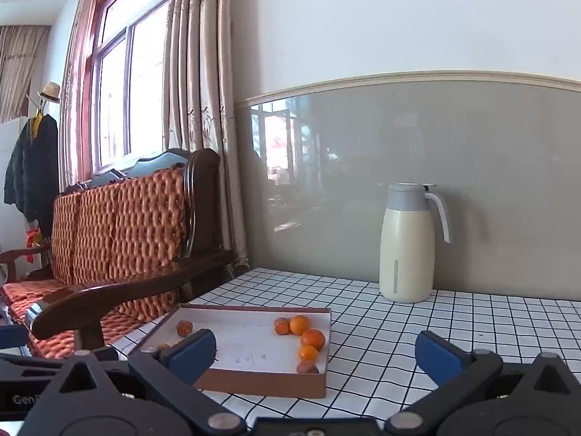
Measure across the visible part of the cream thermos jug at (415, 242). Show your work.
Physical size ≈ 27.5 cm
Edges: (412, 303), (418, 183)
Apparent size = √((418 − 412)² + (303 − 183)²) = 120 px
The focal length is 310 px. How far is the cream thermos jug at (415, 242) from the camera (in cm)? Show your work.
Distance from the camera = focal length × physical size ÷ apparent size = 310 × 27.5 ÷ 120 = 71.0 cm
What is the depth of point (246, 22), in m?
0.858
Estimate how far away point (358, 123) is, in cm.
79.0
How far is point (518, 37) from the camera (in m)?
0.521
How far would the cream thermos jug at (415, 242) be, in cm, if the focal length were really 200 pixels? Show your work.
Distance from the camera = focal length × physical size ÷ apparent size = 200 × 27.5 ÷ 120 = 45.8 cm
